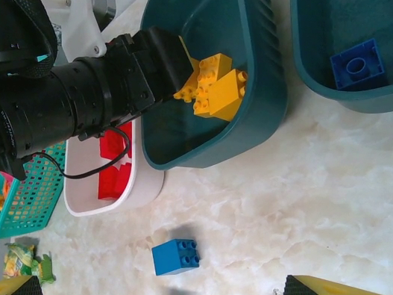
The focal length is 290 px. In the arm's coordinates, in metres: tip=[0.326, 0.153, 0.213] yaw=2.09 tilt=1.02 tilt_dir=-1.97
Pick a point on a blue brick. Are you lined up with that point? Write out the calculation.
Blue brick: pixel (356, 64)
Spot straight below the gripper: (342, 275)
Error right in the picture ~ 0.043 m
Error up in the picture ~ 0.162 m
Picture right, in the arm's axes = (cos(yaw), sin(yaw)) = (cos(2.09), sin(2.09)) = (-0.496, 0.868)
Picture up, in the arm's axes = (-sin(yaw), cos(yaw)) = (-0.868, -0.496)
Move = error right * picture right + error up * picture up = 0.043 * (-0.496, 0.868) + 0.162 * (-0.868, -0.496) = (-0.162, -0.043) m
New position = tip + move = (0.326, 0.153) + (-0.162, -0.043) = (0.164, 0.110) m
Length of the move = sqrt((-0.162)**2 + (-0.043)**2) = 0.168 m
Lined up (within 0.02 m)? 0.168 >= 0.02, so no
